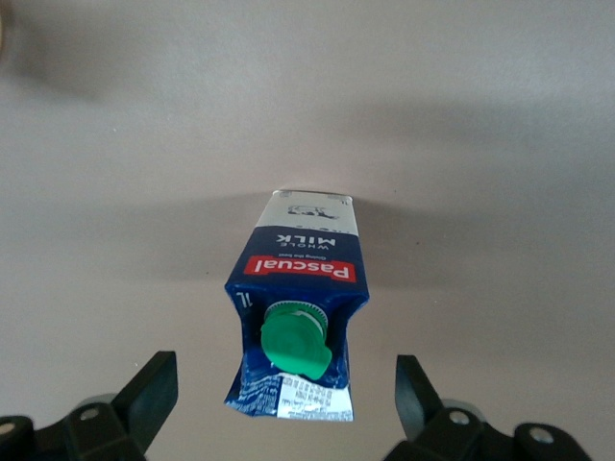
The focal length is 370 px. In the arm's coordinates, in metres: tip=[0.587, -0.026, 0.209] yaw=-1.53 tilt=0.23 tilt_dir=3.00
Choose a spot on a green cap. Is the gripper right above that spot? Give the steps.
Green cap: pixel (293, 331)
Spot straight below the gripper: (288, 363)
Offset right in the image ≈ 0.003 m
Offset up in the image ≈ 0.016 m
Image right, in the arm's axes = (cos(yaw), sin(yaw)) = (cos(-1.53), sin(-1.53)) = (0.041, -0.999)
Image up, in the arm's axes = (-sin(yaw), cos(yaw)) = (0.999, 0.041)
Move = offset right × image right + offset up × image up = 0.003 × (0.041, -0.999) + 0.016 × (0.999, 0.041) = (0.016, -0.002) m
Goal = tip + move = (0.587, -0.026) + (0.016, -0.002) = (0.603, -0.028) m
Length of the move = √(0.016² + (-0.002)²) = 0.016 m
Lined up (within 0.02 m)? 0.016 < 0.02, so yes
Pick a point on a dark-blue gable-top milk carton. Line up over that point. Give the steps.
Dark-blue gable-top milk carton: pixel (295, 287)
Spot straight below the gripper: (288, 363)
Offset right in the image ≈ 0.003 m
Offset up in the image ≈ 0.031 m
Image right, in the arm's axes = (cos(yaw), sin(yaw)) = (cos(-1.53), sin(-1.53)) = (0.041, -0.999)
Image up, in the arm's axes = (-sin(yaw), cos(yaw)) = (0.999, 0.041)
Move = offset right × image right + offset up × image up = 0.003 × (0.041, -0.999) + 0.031 × (0.999, 0.041) = (0.031, -0.002) m
Goal = tip + move = (0.587, -0.026) + (0.031, -0.002) = (0.618, -0.028) m
Length of the move = √(0.031² + (-0.002)²) = 0.031 m
Lined up before the move (within 0.02 m)? 0.031 ≥ 0.02, so no
